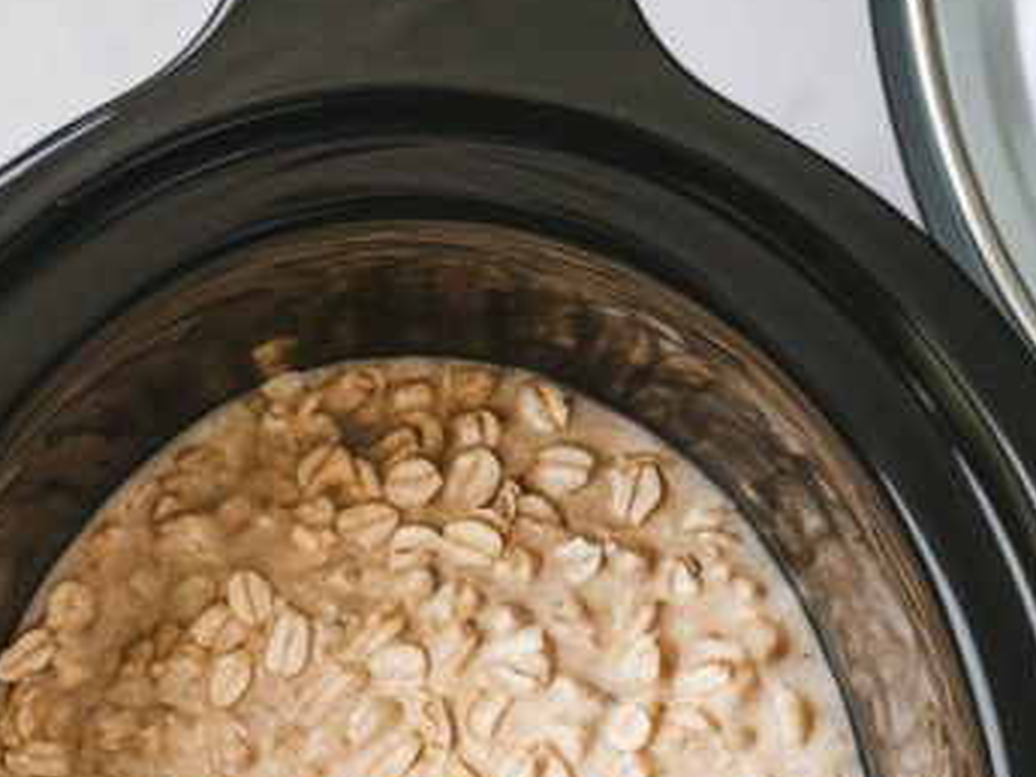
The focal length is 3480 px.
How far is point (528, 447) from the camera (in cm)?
78.9
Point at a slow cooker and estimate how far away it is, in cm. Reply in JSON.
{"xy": [974, 760], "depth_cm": 69.1}
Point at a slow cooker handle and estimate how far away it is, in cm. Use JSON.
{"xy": [435, 22], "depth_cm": 66.5}
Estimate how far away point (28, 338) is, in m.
0.69
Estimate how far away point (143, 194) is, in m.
0.68
